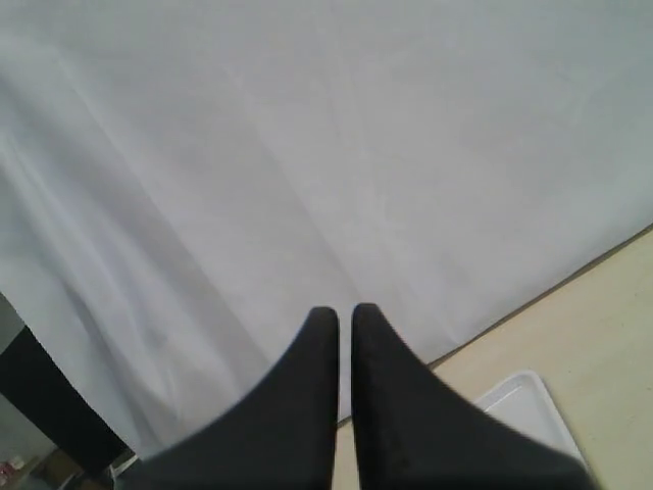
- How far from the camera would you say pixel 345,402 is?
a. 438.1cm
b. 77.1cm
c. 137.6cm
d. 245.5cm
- b.
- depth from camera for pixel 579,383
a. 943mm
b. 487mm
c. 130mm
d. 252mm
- b.
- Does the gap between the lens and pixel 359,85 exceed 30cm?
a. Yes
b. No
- a.
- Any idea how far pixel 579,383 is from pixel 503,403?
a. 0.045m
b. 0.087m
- b.
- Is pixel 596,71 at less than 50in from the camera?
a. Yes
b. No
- a.
